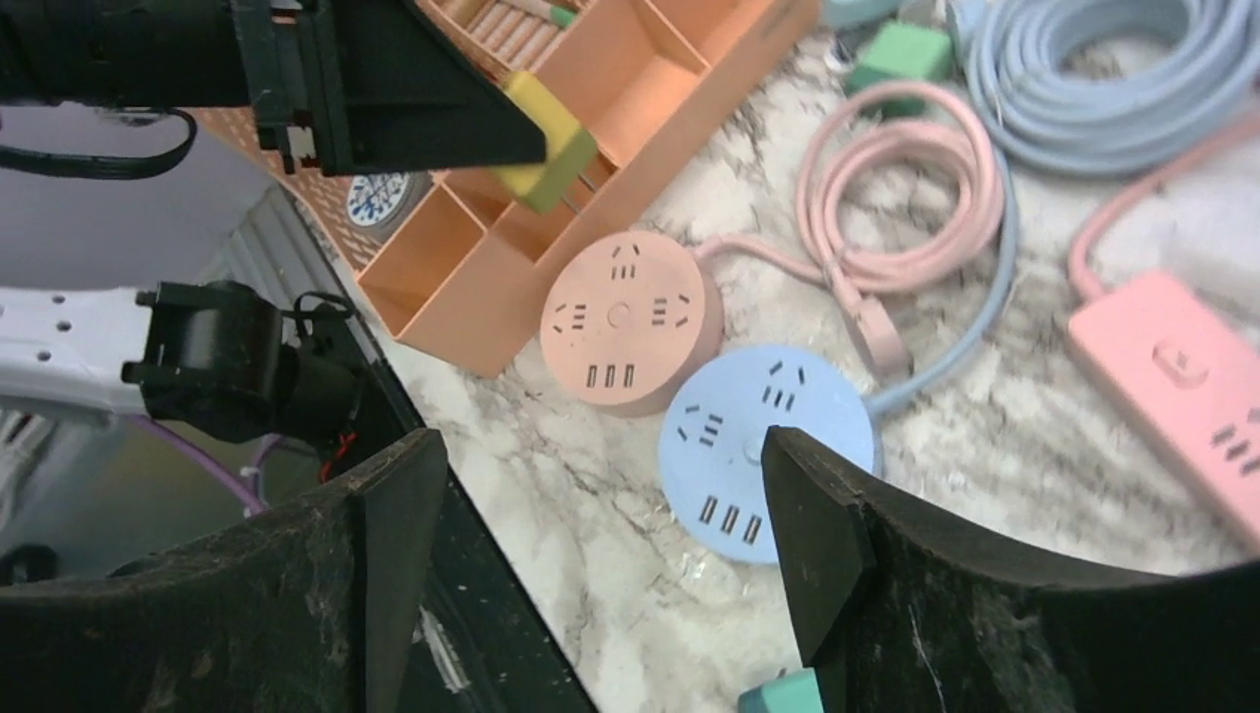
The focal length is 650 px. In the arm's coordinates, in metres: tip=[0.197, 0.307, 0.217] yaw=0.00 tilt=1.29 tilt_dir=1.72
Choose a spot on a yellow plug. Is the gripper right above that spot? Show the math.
Yellow plug: pixel (535, 181)
Where the gripper would land: (805, 531)
Gap right in the image ≈ -0.063 m
Gap up in the image ≈ 0.130 m
Image right, in the arm's axes = (cos(yaw), sin(yaw)) = (cos(0.00), sin(0.00)) = (1.000, 0.000)
Image up, in the arm's axes = (-sin(yaw), cos(yaw)) = (0.000, 1.000)
Move = gap right × image right + gap up × image up = -0.063 × (1.000, 0.000) + 0.130 × (0.000, 1.000) = (-0.063, 0.130) m
Target = tip + move = (0.197, 0.307) + (-0.063, 0.130) = (0.134, 0.437) m
Distance to move = √((-0.063)² + 0.130²) = 0.144 m
Lined up (within 0.02 m)? 0.144 ≥ 0.02, so no
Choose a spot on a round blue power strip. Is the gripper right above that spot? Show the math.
Round blue power strip: pixel (762, 386)
Where the gripper would land: (805, 531)
Gap right in the image ≈ -0.007 m
Gap up in the image ≈ 0.068 m
Image right, in the arm's axes = (cos(yaw), sin(yaw)) = (cos(0.00), sin(0.00)) = (1.000, 0.000)
Image up, in the arm's axes = (-sin(yaw), cos(yaw)) = (0.000, 1.000)
Move = gap right × image right + gap up × image up = -0.007 × (1.000, 0.000) + 0.068 × (0.000, 1.000) = (-0.007, 0.068) m
Target = tip + move = (0.197, 0.307) + (-0.007, 0.068) = (0.190, 0.375) m
Distance to move = √((-0.007)² + 0.068²) = 0.068 m
Lined up (within 0.02 m)? 0.068 ≥ 0.02, so no
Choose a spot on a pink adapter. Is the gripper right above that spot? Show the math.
Pink adapter: pixel (1161, 355)
Where the gripper would land: (805, 531)
Gap right in the image ≈ 0.154 m
Gap up in the image ≈ 0.055 m
Image right, in the arm's axes = (cos(yaw), sin(yaw)) = (cos(0.00), sin(0.00)) = (1.000, 0.000)
Image up, in the arm's axes = (-sin(yaw), cos(yaw)) = (0.000, 1.000)
Move = gap right × image right + gap up × image up = 0.154 × (1.000, 0.000) + 0.055 × (0.000, 1.000) = (0.154, 0.055) m
Target = tip + move = (0.197, 0.307) + (0.154, 0.055) = (0.351, 0.362) m
Distance to move = √(0.154² + 0.055²) = 0.164 m
Lined up (within 0.02 m)? 0.164 ≥ 0.02, so no
